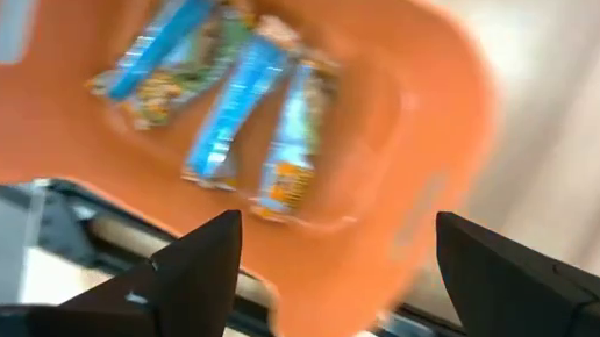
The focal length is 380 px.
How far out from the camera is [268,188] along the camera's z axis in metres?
0.287

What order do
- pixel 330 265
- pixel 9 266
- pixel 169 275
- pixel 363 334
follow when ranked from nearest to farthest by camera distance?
pixel 169 275
pixel 363 334
pixel 330 265
pixel 9 266

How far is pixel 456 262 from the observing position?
92mm

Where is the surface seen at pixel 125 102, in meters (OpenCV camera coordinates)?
(-0.139, -0.052, 0.298)

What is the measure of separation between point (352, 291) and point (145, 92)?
0.690 ft

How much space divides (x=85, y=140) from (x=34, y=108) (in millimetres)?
38

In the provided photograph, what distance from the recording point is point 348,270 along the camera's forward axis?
8.97 inches

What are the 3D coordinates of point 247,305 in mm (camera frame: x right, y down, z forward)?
(-46, 119, 331)

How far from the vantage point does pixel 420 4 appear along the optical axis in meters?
0.152

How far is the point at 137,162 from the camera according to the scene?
0.960 feet

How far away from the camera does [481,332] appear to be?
83 mm

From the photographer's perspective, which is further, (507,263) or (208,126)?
(208,126)

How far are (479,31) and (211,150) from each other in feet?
0.693

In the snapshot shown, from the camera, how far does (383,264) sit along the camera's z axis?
20.1cm

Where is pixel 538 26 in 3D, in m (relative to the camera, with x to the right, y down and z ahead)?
(0.161, -0.096, 0.249)

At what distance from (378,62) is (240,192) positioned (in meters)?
0.148

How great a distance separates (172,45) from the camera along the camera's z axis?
0.930 feet

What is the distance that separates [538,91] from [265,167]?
8.13 inches

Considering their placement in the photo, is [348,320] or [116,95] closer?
[348,320]

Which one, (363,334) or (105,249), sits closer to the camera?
(363,334)

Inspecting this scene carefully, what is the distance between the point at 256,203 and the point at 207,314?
225 mm

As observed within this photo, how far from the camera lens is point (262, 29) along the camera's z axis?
26.6 cm

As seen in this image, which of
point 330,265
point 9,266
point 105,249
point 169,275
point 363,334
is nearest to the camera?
point 169,275
